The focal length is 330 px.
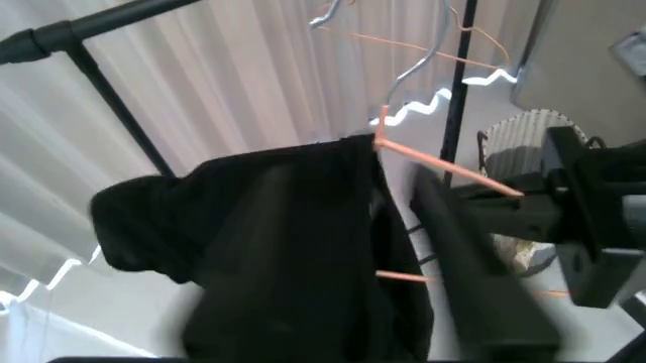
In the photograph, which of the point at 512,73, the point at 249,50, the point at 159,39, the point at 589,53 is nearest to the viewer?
the point at 159,39

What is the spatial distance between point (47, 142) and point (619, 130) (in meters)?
2.22

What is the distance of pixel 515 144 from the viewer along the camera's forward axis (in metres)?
1.21

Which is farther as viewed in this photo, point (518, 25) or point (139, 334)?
point (518, 25)

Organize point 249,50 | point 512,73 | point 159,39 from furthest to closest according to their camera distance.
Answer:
1. point 512,73
2. point 249,50
3. point 159,39

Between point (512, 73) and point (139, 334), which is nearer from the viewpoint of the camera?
point (139, 334)

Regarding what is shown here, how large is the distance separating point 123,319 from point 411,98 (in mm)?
1683

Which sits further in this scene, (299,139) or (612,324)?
(299,139)

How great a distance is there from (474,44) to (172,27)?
4.461 ft

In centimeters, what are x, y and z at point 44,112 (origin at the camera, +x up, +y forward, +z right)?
(22.9, 100.1, -87.3)

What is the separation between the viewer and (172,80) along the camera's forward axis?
1122 mm

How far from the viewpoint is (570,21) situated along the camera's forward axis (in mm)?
1423

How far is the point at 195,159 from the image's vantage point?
1386 millimetres

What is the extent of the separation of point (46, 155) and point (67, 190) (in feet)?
0.56

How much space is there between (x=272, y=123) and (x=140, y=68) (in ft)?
1.84

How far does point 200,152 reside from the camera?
138.4 cm

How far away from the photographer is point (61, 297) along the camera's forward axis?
4.551ft

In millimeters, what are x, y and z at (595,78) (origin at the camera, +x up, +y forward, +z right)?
(468, 1408, 1177)

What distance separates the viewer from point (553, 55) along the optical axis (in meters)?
1.54

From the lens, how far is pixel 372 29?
53.19 inches

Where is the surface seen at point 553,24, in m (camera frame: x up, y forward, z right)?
(0.744, 1.492, 1.058)

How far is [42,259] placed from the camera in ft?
4.52

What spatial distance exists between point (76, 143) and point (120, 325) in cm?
73.0
